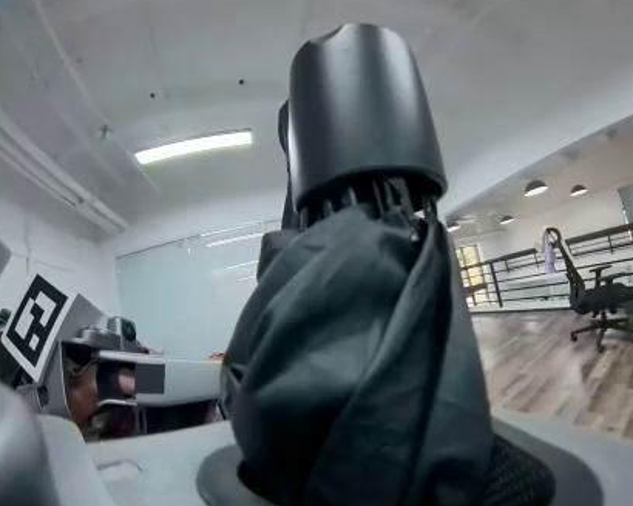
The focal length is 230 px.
Figure out whether the spot at (x=596, y=293) or the spot at (x=476, y=148) is nearer the camera. Answer: The spot at (x=596, y=293).
The spot at (x=233, y=307) or the spot at (x=544, y=332), farther from camera? Answer: The spot at (x=233, y=307).
The spot at (x=517, y=238) is how far from the camera? Answer: 3.36 metres.
in the picture how much farther away the spot at (x=261, y=182) is than the spot at (x=568, y=142) Answer: 2.01 metres.
